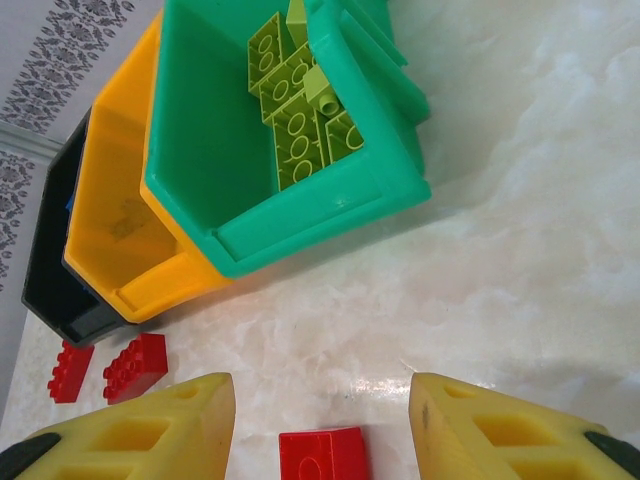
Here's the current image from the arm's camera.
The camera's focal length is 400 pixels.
Prompt: How far away along the pointing direction is the red brick from the gripper fingertips in metres?
Response: Roughly 0.036 meters

Prompt: Based on the wrist camera, what up or down move of the end effector aligns it with the red brick in metres?
Response: Down: 0.072 meters

